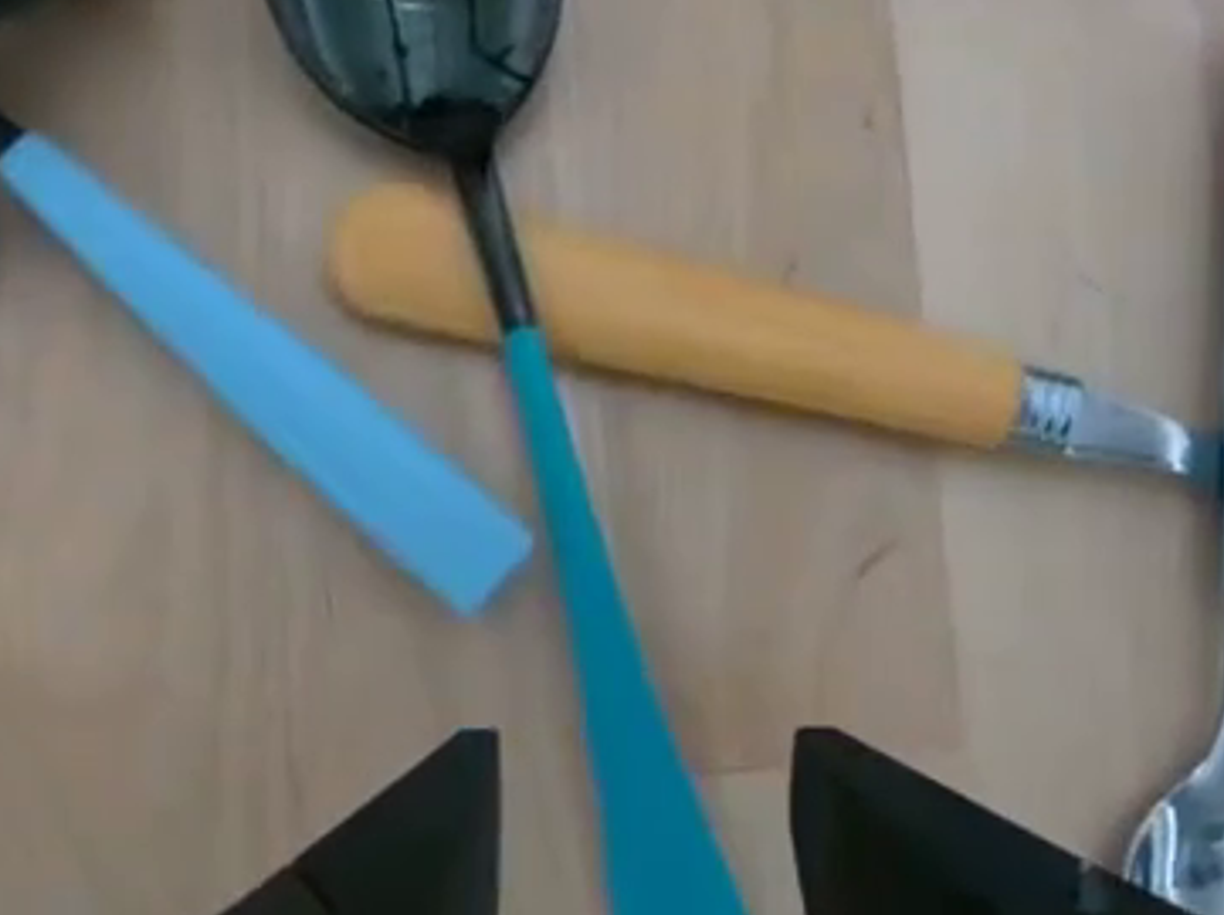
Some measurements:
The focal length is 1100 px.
Measure the blue handle at [391, 486] for me, longest side. About 8.7 centimeters.
What width must the gripper clear to close on the blue handle at [391, 486]? About 1.3 centimeters.
Depth of the orange handle at [662, 320] from the viewer? About 14.7 centimeters.
In this picture, how far from the camera is the blue handle at [391, 486]? About 14.3 centimeters.
What's the distance between the orange handle at [662, 320] and the blue handle at [391, 486]? About 4.3 centimeters.
